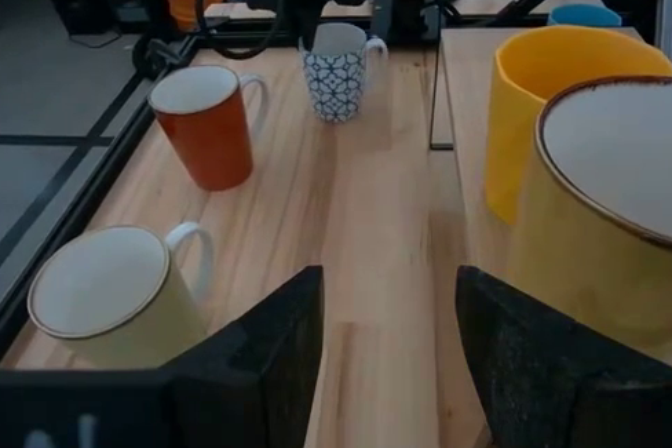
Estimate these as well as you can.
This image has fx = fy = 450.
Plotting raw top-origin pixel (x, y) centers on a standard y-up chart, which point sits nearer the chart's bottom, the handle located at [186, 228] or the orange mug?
the orange mug
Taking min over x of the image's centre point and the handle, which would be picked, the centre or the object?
the object
